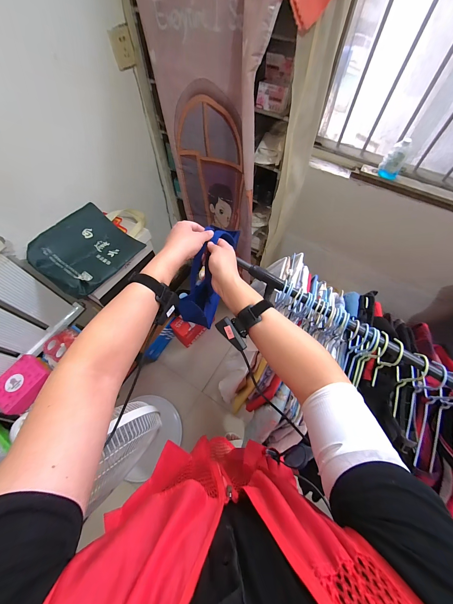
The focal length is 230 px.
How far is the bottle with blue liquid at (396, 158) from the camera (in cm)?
95.0
